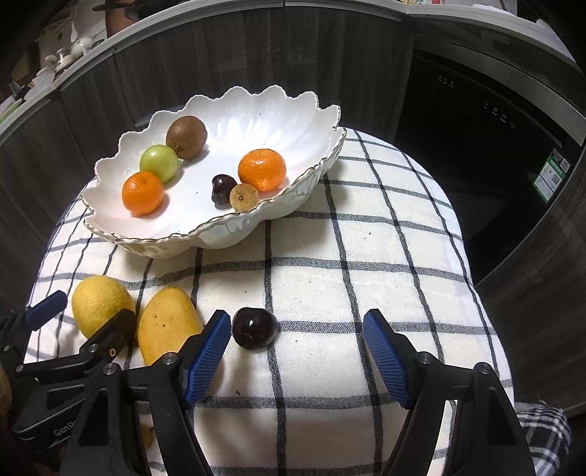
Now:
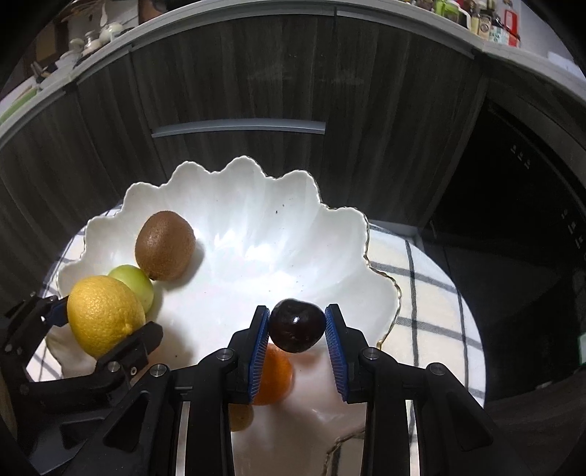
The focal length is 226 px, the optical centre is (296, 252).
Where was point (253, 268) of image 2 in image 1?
[248, 146]
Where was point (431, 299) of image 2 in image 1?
[376, 153]
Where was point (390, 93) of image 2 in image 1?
[333, 63]
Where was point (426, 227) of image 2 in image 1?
hidden
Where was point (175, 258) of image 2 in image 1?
[196, 137]
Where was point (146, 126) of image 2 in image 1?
[129, 117]
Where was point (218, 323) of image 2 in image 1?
[227, 170]
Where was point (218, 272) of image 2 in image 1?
[223, 152]
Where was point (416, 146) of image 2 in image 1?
[362, 102]
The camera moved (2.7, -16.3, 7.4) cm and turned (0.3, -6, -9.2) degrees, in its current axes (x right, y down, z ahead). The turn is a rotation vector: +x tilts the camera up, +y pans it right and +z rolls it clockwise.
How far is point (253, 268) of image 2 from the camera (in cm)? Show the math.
Match in image 1: (248, 146)
Lens distortion: too large to triangulate
Depth by eye ≈ 20.7 cm
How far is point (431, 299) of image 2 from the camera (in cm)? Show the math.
Match in image 1: (376, 153)
Lens distortion: too large to triangulate
Depth by eye ≈ 19.4 cm
